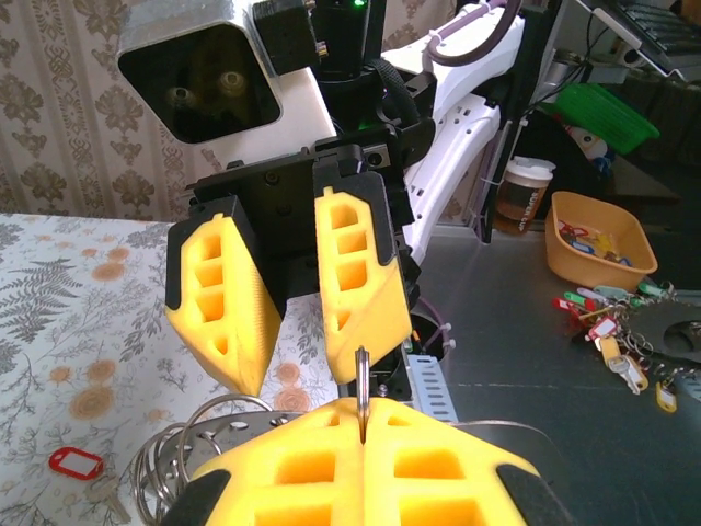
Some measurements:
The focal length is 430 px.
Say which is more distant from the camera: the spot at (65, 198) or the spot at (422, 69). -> The spot at (65, 198).
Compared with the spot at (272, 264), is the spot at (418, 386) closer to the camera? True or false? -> False.
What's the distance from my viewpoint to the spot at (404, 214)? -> 190 mm.
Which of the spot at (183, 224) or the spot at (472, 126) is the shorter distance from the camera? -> The spot at (183, 224).
